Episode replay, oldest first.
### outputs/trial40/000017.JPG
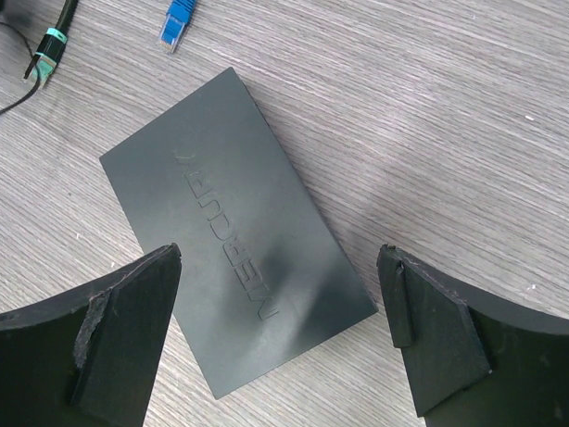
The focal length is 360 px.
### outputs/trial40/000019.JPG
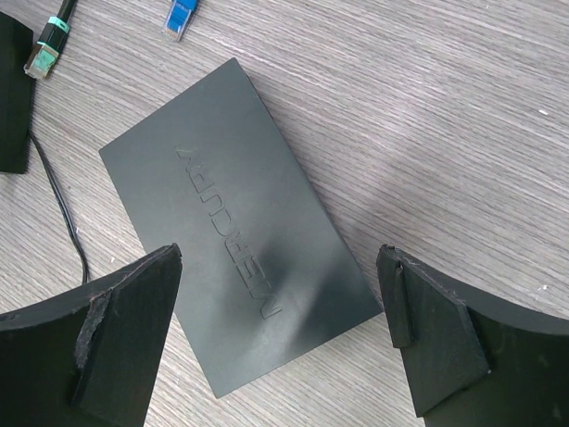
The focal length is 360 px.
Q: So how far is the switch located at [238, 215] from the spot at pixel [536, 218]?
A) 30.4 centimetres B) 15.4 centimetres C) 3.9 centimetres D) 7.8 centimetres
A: B
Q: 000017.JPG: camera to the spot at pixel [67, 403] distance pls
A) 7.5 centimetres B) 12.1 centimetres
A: A
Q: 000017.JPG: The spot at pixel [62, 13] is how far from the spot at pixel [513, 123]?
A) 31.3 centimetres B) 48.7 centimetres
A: A
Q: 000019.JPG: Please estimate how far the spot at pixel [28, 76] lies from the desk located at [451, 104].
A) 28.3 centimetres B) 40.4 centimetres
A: A
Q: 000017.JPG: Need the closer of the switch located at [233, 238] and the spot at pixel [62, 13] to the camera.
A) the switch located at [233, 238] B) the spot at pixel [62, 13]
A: A
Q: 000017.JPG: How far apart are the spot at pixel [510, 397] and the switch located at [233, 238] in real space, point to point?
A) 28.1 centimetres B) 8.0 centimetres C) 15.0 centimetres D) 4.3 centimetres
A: C
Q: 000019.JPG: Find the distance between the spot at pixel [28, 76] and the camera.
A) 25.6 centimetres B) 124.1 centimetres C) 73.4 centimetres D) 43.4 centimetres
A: A
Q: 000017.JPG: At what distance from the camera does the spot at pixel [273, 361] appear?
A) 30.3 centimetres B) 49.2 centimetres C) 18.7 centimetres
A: C
